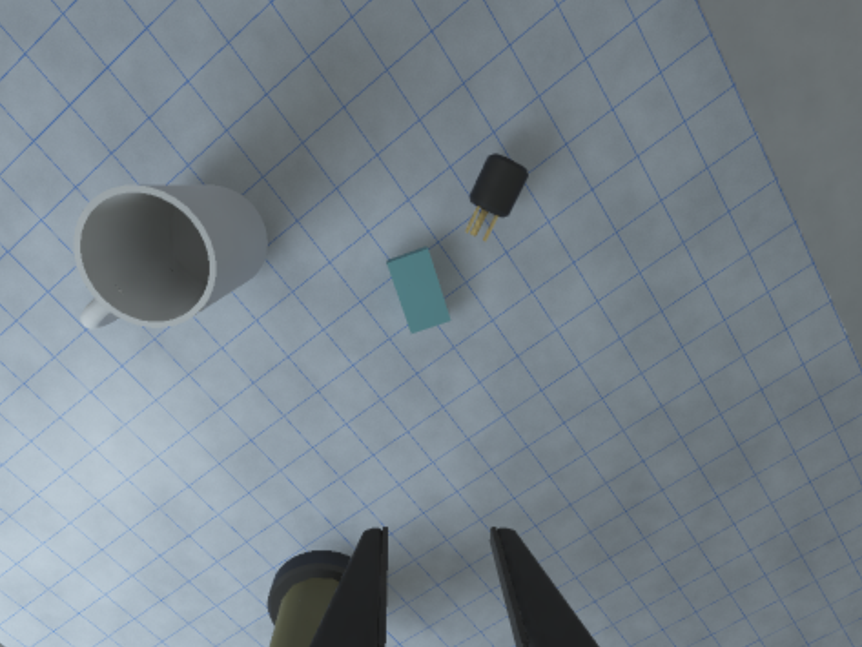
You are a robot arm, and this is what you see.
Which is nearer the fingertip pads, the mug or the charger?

The charger sits closer.

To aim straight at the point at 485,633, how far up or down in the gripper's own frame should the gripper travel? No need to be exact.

Estimate: 12 in down.

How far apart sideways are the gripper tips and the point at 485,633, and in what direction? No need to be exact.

Approximately 3 in right.

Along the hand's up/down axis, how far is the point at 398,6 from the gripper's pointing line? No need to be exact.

Estimate: 7 in up.

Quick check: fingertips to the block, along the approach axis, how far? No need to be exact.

Around 10 in forward.

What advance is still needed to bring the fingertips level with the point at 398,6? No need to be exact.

Looks like 11 in.

